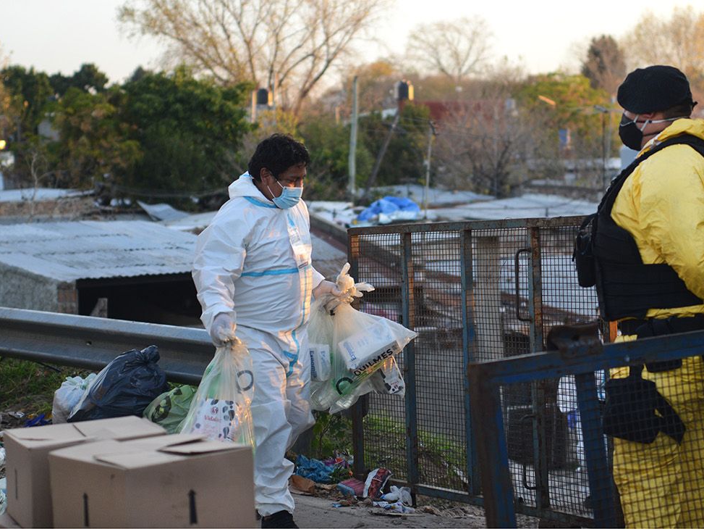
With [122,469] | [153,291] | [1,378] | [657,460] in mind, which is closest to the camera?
[122,469]

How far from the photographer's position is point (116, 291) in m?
15.8

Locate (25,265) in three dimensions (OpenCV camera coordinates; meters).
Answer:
(-4.14, 0.01, 11.92)

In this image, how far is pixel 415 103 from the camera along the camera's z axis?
66531 millimetres

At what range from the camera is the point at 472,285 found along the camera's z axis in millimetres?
4814

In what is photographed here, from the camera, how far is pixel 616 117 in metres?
58.9

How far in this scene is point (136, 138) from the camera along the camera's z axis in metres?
35.7

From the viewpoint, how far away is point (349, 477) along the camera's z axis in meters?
5.43

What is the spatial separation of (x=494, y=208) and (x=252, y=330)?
28.3 m

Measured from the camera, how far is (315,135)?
4537cm

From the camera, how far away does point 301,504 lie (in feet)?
16.1

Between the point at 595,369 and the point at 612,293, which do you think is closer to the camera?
the point at 595,369

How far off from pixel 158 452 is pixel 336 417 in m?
3.05

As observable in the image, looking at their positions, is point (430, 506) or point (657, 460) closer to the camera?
point (657, 460)

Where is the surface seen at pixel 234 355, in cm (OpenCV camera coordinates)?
(-54, 42, 430)

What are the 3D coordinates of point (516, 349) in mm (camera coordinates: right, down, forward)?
(828, 426, 4649)

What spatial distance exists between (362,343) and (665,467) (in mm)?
1859

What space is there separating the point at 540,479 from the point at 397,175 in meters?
46.6

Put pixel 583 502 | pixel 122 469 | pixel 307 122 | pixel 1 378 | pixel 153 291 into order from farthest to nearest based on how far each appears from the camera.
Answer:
1. pixel 307 122
2. pixel 153 291
3. pixel 1 378
4. pixel 583 502
5. pixel 122 469

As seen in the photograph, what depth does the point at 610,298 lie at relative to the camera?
3.54 m

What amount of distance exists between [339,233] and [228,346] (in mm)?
14975

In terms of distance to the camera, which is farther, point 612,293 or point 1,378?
point 1,378

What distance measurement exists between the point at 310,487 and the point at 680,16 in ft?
242
